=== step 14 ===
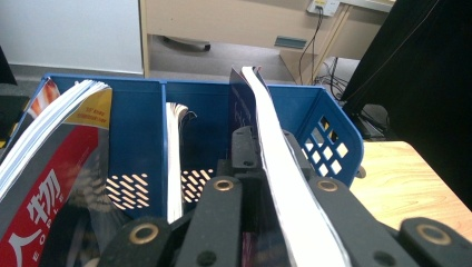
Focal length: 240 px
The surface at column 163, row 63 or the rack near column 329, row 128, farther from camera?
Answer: The surface at column 163, row 63.
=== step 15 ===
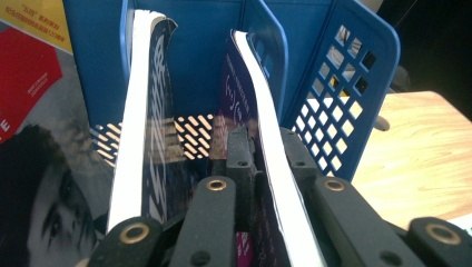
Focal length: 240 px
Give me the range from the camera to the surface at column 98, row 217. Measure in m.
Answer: About 0.24 meters.
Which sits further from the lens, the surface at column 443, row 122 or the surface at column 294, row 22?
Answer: The surface at column 443, row 122.
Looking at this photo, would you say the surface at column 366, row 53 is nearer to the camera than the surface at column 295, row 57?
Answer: Yes.
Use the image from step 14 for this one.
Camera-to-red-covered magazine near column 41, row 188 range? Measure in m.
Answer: About 0.14 meters.
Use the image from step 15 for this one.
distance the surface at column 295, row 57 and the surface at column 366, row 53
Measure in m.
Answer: About 0.07 meters.
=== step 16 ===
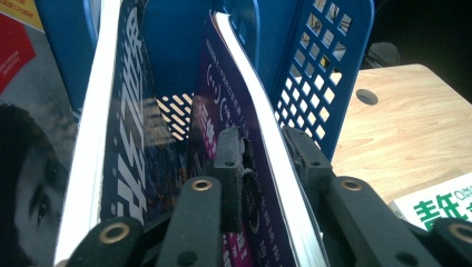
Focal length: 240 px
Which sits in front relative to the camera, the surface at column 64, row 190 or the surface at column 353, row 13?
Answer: The surface at column 353, row 13.
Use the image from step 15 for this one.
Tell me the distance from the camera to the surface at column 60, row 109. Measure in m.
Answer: About 0.18 meters.
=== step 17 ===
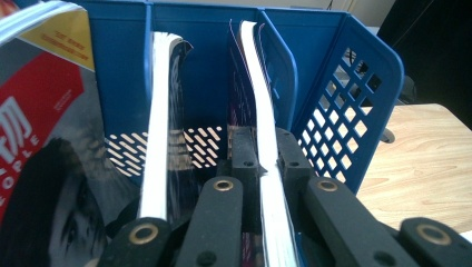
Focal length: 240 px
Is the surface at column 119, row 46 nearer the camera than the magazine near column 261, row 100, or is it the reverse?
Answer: The magazine near column 261, row 100.
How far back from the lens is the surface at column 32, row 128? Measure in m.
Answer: About 0.14 meters.
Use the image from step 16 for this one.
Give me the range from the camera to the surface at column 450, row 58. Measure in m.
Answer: About 1.25 meters.
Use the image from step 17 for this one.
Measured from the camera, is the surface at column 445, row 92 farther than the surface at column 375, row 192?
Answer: Yes.
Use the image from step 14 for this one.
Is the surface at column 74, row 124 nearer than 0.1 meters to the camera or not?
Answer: No.
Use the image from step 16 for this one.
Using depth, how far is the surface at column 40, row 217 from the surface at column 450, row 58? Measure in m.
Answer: About 1.71 meters.
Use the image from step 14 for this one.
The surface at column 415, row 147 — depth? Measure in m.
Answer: About 1.47 meters.
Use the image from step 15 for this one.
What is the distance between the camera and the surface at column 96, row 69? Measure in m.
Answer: About 0.19 meters.
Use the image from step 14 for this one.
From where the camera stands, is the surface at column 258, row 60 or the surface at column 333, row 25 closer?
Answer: The surface at column 333, row 25.
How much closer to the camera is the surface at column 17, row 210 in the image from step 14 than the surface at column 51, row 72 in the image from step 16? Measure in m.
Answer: 0.07 meters.
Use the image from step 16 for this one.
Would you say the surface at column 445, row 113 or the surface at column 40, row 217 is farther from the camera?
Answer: The surface at column 445, row 113.
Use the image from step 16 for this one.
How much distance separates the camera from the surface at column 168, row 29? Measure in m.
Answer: About 0.20 meters.
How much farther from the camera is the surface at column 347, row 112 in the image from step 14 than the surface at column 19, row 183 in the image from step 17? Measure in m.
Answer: 1.56 meters.
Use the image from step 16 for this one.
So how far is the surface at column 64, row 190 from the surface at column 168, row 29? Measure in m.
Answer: About 0.17 meters.
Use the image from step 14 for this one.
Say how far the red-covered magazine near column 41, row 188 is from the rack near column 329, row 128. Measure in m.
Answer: About 0.24 meters.
